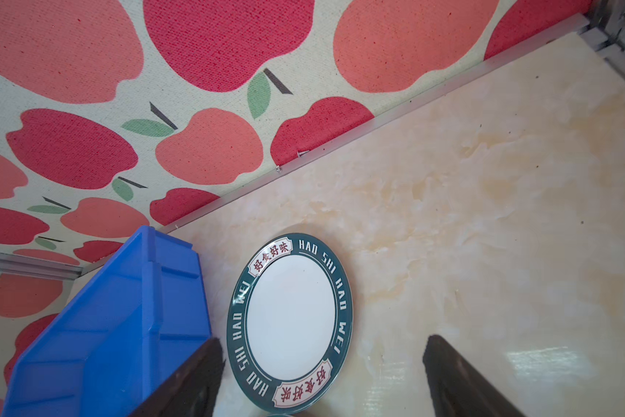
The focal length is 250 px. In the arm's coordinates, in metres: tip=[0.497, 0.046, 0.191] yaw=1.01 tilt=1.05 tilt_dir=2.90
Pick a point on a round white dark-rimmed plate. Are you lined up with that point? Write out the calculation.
Round white dark-rimmed plate: pixel (291, 308)
Where the gripper would land if lowered straight down: (410, 350)
Gap right in the image ≈ -0.139 m
Gap up in the image ≈ 0.045 m
Image right, in the arm's axes = (cos(yaw), sin(yaw)) = (cos(1.01), sin(1.01)) = (0.532, 0.847)
Image up, in the arm's axes = (-sin(yaw), cos(yaw)) = (-0.847, 0.532)
Move = gap right × image right + gap up × image up = -0.139 × (0.532, 0.847) + 0.045 × (-0.847, 0.532) = (-0.112, -0.094) m
New position = tip + move = (0.497, 0.046) + (-0.112, -0.094) = (0.385, -0.048) m
Length of the move = √((-0.112)² + (-0.094)²) = 0.146 m
Lined up (within 0.02 m)? 0.146 ≥ 0.02, so no
